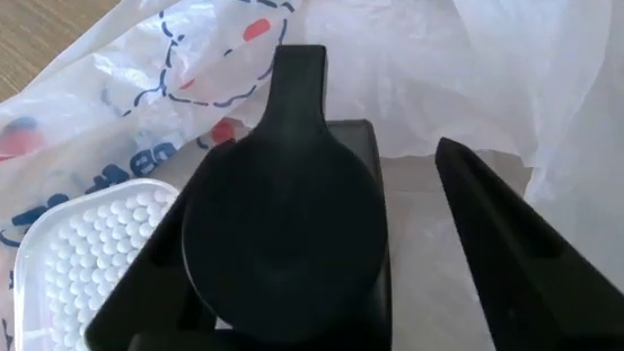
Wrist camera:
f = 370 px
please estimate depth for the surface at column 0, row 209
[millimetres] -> 154 millimetres
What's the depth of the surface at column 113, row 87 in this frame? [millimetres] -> 162 millimetres
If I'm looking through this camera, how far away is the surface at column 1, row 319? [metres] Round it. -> 0.16 metres
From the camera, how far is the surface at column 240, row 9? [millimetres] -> 165 millimetres
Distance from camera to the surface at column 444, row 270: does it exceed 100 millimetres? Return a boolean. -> True
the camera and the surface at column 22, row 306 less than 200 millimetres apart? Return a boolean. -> True
